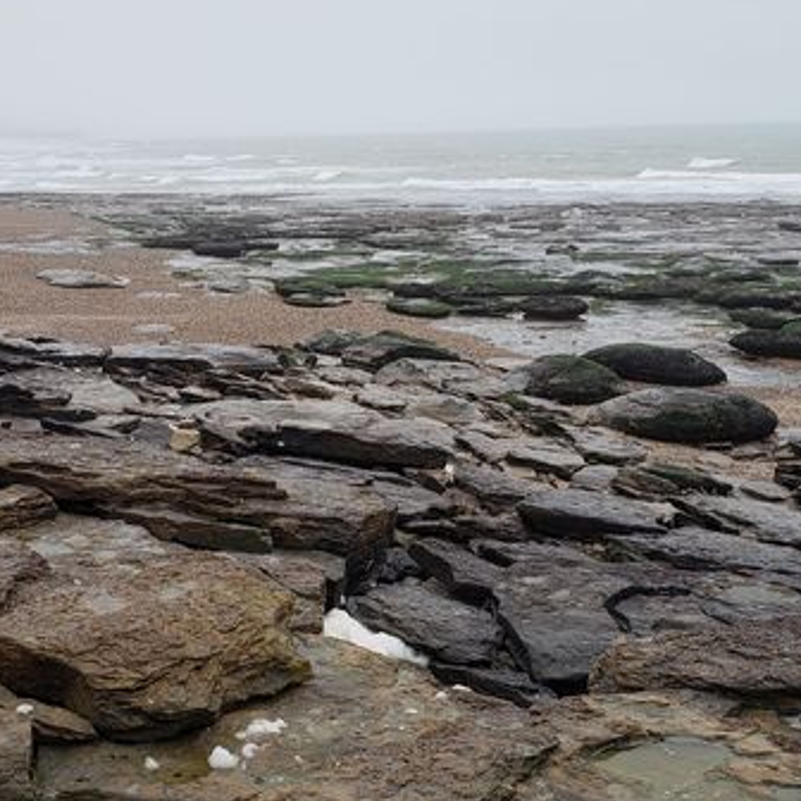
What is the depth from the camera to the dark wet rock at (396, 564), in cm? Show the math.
Opposite edges: (378, 570), (422, 570)
Physical size parallel to the image plane ≈ 26.8 cm
Size in pixels = 422 - 378 = 44 px
Focal length ≈ 1090 px
Distance from the camera = focal length · physical size / size in pixels = 1090 · 26.8 / 44 = 663.9 cm
